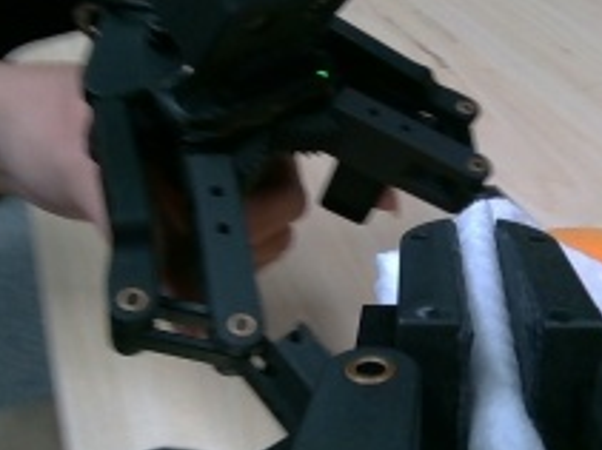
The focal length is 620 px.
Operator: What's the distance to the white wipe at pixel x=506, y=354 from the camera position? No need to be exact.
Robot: 84 millimeters
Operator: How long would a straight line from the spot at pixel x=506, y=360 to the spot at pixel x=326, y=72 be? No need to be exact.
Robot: 111 millimeters
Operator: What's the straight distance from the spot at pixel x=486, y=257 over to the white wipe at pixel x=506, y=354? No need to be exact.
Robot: 29 millimeters
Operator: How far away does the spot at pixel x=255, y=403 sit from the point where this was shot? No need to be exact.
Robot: 249 millimeters
